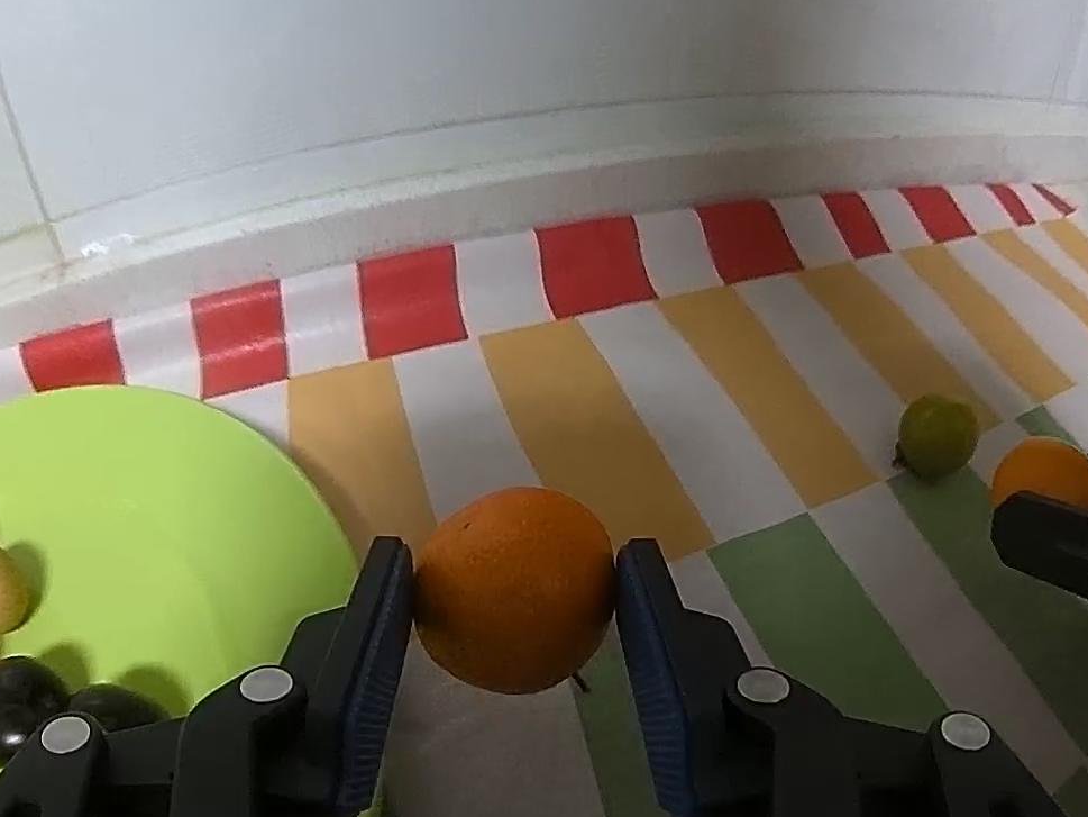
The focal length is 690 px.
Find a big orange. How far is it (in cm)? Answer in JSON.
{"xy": [514, 591], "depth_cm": 11.1}
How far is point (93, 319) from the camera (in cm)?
22.2
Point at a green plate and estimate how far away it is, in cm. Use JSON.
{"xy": [161, 473], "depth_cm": 18.2}
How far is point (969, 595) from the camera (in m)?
0.163
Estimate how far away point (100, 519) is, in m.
0.178
